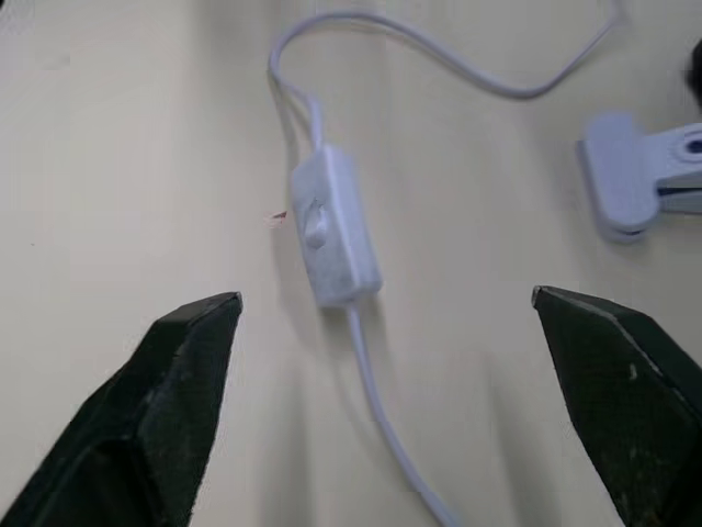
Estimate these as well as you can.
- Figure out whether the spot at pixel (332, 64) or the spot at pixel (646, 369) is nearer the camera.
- the spot at pixel (646, 369)
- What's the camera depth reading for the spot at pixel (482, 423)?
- 17 cm
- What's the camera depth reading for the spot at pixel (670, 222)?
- 21 cm
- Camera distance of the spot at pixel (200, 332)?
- 8 cm
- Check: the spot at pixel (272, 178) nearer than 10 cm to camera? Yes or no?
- no
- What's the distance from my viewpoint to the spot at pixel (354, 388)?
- 17 cm
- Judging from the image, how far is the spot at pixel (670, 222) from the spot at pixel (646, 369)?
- 19 cm
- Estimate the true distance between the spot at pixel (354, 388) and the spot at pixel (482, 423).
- 5 cm
